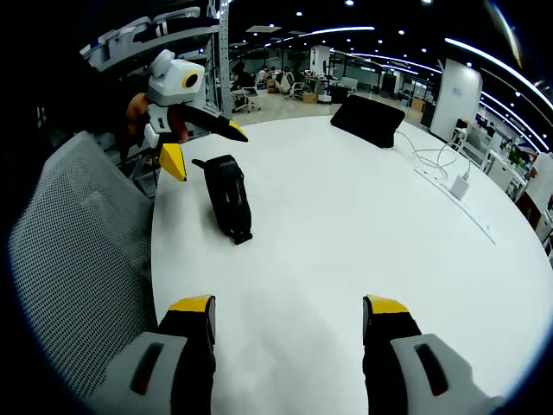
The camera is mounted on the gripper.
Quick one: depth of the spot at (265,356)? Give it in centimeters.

13.1

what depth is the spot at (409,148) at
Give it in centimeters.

48.5

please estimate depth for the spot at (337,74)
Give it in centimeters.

432.7

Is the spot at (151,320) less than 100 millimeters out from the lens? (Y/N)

N.

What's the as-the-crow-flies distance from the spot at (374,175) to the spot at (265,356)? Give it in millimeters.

362

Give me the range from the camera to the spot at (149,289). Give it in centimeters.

18.7

